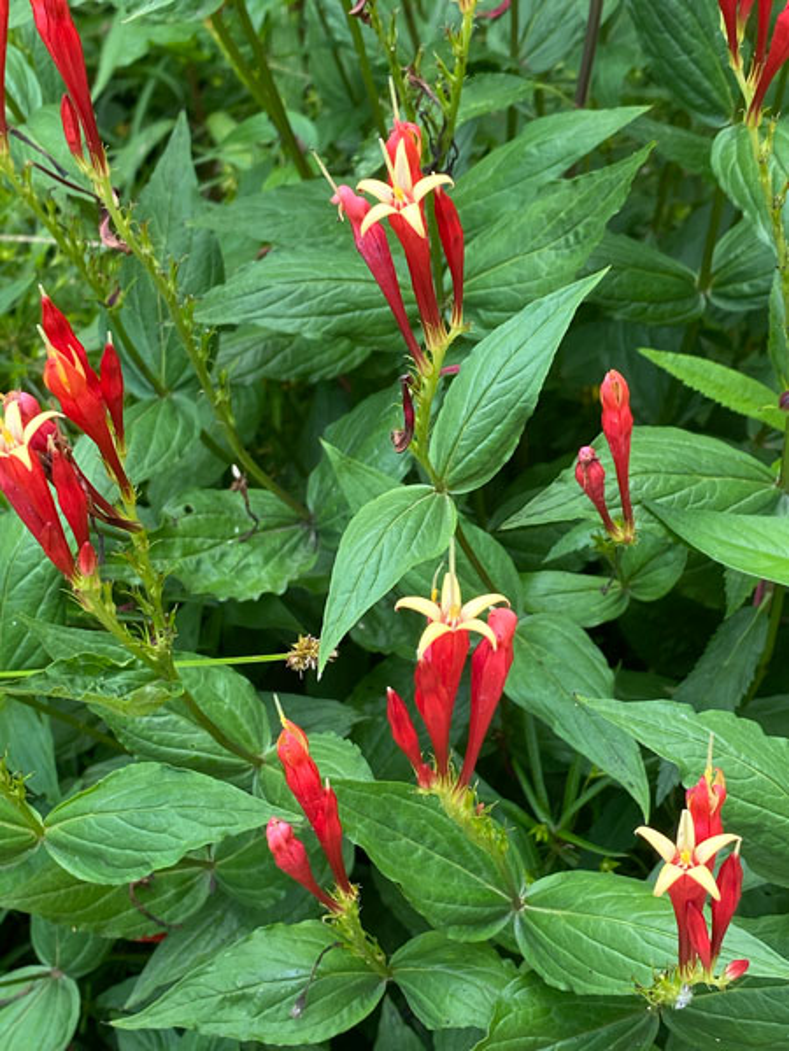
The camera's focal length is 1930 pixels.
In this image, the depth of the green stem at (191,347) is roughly 456 mm.
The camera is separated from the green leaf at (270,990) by 408 mm.
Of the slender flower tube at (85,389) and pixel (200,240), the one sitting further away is pixel (200,240).
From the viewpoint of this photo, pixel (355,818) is 406 mm away.
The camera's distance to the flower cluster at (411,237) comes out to 393 mm.
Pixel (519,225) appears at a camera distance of 487 mm.
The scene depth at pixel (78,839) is 413 mm.
